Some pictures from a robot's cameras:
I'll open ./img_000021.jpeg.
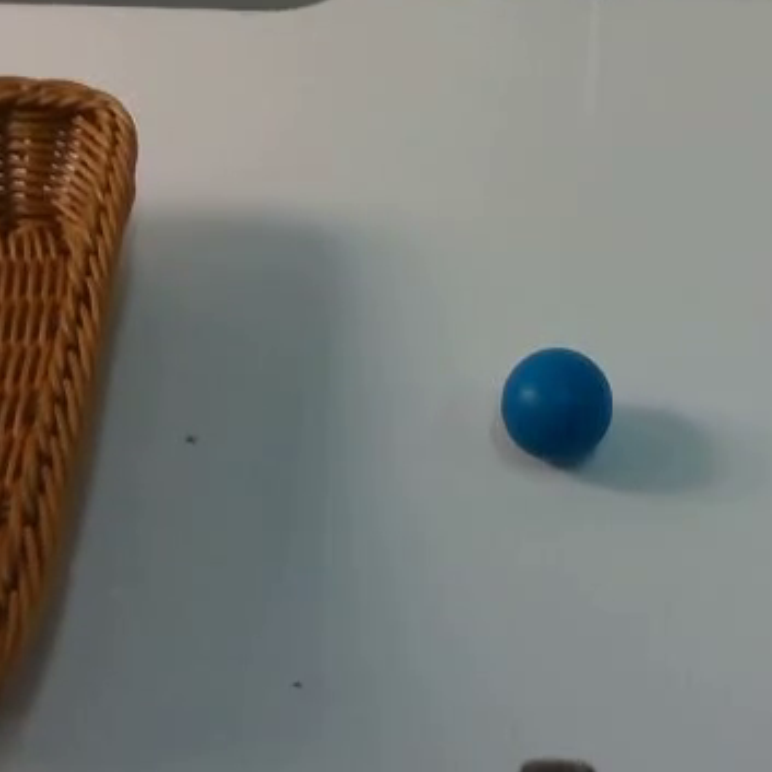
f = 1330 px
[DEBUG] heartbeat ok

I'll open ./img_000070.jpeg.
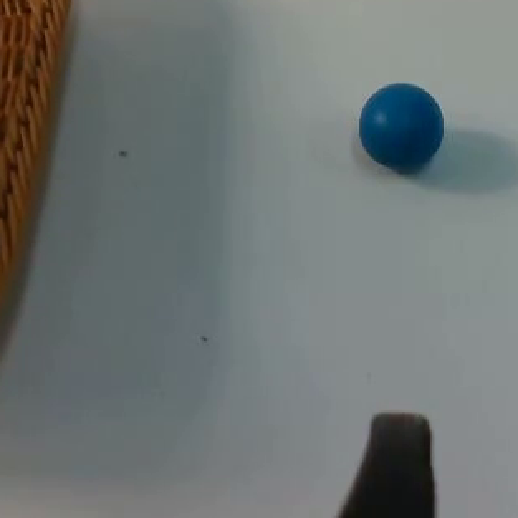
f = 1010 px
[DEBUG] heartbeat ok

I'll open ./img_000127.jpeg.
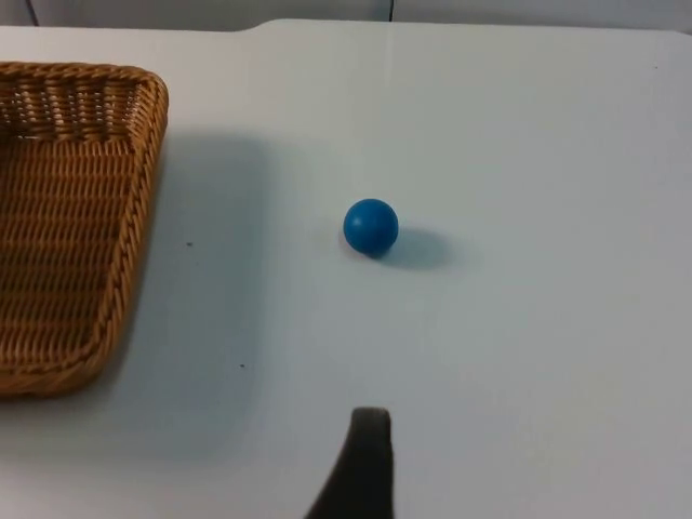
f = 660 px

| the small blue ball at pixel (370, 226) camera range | 49.7cm |
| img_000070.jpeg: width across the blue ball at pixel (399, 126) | 4.3cm |
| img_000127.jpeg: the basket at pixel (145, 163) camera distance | 48.6cm |
